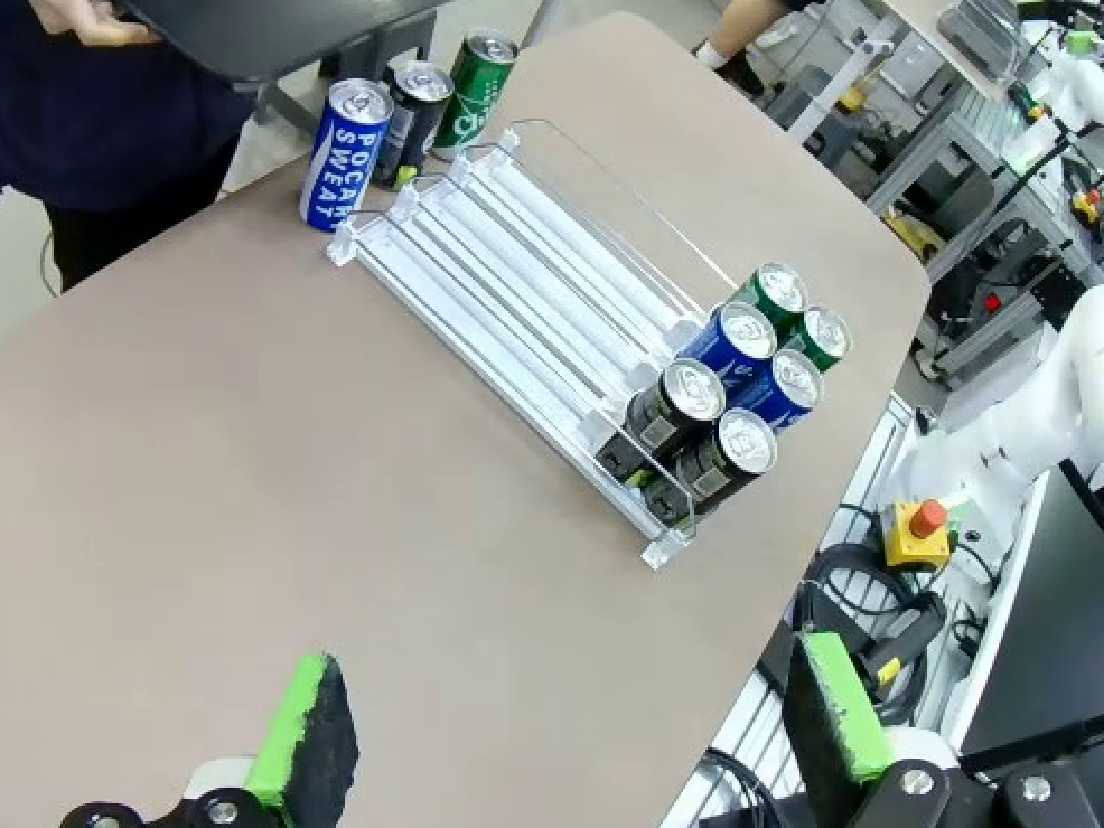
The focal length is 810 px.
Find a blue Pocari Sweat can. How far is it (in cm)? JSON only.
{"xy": [735, 345], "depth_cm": 59.0}
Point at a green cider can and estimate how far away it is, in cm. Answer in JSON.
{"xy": [487, 59], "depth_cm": 65.9}
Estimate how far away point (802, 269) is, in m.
0.908
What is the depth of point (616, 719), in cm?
56.9
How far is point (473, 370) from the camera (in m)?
0.661
